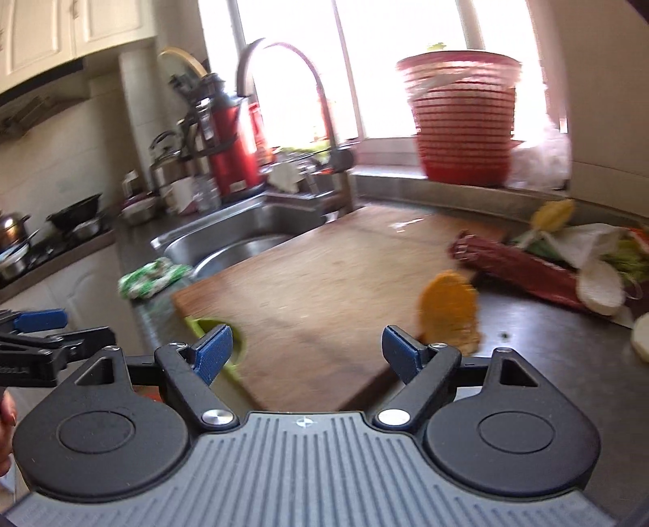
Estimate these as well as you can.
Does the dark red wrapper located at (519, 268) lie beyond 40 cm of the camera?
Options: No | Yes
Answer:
No
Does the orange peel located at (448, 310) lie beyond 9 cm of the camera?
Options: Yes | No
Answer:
Yes
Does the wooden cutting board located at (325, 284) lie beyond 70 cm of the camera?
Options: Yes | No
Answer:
No
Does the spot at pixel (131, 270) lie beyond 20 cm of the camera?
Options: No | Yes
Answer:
Yes
